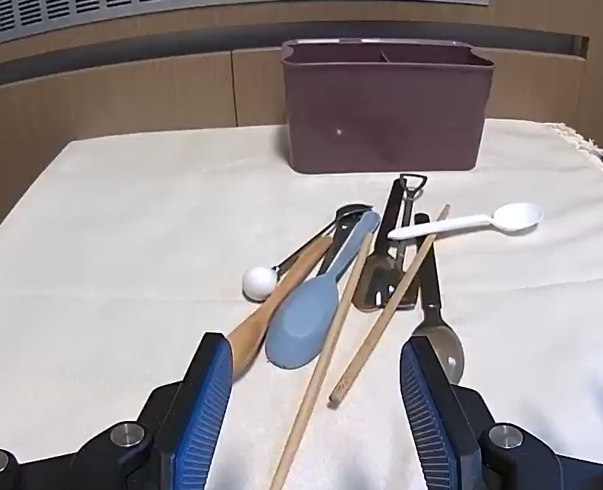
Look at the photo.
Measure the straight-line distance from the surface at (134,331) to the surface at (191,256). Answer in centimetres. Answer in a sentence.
Measured point to point, the surface at (134,331) and the surface at (191,256) are 7.6cm apart.
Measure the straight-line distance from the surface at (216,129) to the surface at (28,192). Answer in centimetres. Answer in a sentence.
Measured point to point, the surface at (216,129) and the surface at (28,192) are 22.0cm apart.
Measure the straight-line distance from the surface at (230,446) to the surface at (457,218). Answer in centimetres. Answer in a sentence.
Measured point to point, the surface at (230,446) and the surface at (457,218) are 23.1cm apart.
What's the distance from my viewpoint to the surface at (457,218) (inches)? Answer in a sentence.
The estimated depth of the surface at (457,218) from the camera is 13.3in.
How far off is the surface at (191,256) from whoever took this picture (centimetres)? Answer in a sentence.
The depth of the surface at (191,256) is 32.6cm.
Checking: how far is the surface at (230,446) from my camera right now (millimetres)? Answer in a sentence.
The z-distance from the camera to the surface at (230,446) is 208mm.
